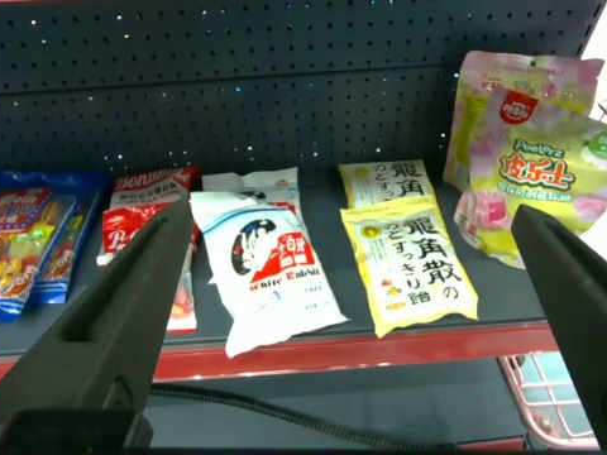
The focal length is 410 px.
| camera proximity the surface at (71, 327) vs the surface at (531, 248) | The surface at (71, 327) |
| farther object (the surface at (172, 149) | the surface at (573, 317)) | The surface at (172, 149) |
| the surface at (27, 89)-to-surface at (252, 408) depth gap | 0.185 m |
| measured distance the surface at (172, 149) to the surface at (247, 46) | 0.184 m |
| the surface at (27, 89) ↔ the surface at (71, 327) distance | 0.566 m |
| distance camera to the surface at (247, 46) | 0.499 m |
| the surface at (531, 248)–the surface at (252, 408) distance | 0.689 m |
